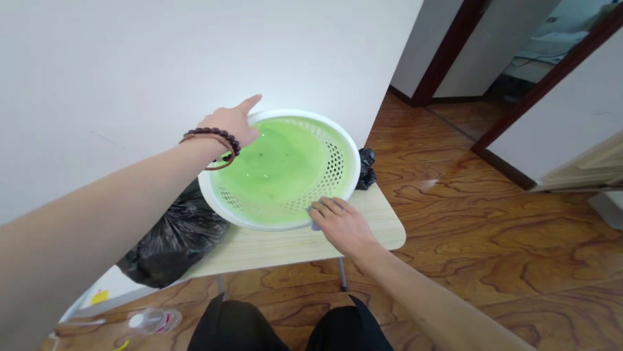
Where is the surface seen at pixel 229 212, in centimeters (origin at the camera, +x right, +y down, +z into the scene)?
(-13.2, 7.6, 35.9)

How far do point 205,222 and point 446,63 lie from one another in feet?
7.04

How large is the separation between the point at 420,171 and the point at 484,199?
36.3 centimetres

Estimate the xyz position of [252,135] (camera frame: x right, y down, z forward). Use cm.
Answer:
(-8.2, -7.4, 29.1)

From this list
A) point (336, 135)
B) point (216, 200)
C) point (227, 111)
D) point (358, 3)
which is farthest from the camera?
point (358, 3)

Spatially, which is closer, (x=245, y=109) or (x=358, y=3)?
(x=245, y=109)

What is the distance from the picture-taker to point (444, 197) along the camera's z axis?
1.25 meters

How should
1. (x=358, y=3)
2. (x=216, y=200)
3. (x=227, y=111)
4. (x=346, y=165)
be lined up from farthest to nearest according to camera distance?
(x=358, y=3), (x=346, y=165), (x=216, y=200), (x=227, y=111)

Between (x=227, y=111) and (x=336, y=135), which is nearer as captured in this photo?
(x=227, y=111)

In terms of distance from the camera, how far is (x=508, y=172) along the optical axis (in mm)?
1445

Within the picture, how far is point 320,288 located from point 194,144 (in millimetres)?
893

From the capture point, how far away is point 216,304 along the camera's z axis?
1.438ft

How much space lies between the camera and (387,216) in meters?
0.59

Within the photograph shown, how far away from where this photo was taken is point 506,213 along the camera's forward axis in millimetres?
1244

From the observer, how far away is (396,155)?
1.48 metres

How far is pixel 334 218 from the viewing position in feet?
1.24

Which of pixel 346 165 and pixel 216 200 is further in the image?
pixel 346 165

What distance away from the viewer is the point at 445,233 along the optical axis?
110.2 centimetres

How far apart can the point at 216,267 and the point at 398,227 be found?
416 mm

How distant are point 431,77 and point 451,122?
54.2 centimetres

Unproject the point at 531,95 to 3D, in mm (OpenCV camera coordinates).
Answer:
(1144, -555, 1134)

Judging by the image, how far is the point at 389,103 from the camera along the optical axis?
1996 mm

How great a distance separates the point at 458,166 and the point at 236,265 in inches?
60.64
